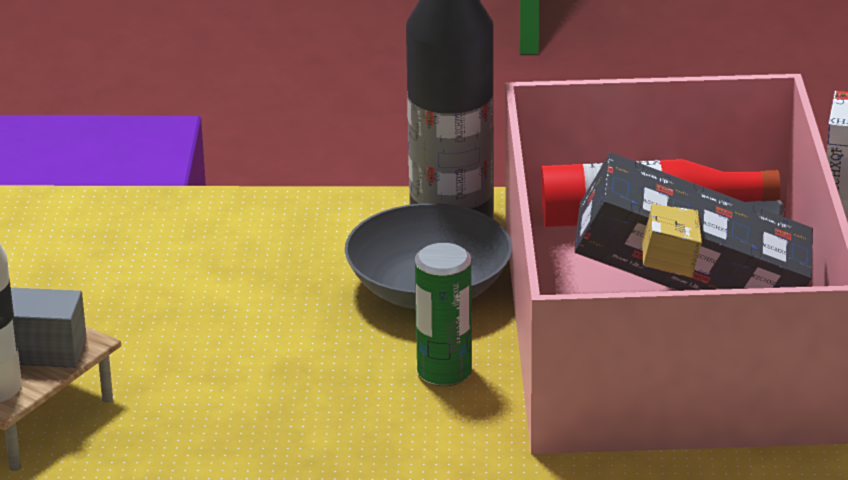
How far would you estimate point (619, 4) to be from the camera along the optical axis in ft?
16.76

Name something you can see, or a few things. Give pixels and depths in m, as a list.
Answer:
- can (443,314): 2.529 m
- box (725,229): 2.523 m

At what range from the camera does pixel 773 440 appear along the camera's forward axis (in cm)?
248.5

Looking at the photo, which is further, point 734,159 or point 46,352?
point 734,159

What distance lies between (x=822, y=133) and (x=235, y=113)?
3.382 feet

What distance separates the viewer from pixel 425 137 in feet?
8.97

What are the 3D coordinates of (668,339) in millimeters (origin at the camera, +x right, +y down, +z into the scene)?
(219, 89, 2421)

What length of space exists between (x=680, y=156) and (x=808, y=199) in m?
0.17

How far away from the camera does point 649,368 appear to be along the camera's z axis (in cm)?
243.8

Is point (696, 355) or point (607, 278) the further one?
point (607, 278)

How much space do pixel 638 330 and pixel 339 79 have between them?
2513 millimetres

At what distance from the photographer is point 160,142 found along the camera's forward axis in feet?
13.63

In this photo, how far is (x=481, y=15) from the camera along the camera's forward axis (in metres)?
2.69

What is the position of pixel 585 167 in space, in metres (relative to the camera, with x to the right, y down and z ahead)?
(0.158, -0.071, 2.632)

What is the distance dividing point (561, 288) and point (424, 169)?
188 millimetres

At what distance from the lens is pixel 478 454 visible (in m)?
2.48

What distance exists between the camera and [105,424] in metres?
2.53

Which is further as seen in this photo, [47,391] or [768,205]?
[768,205]
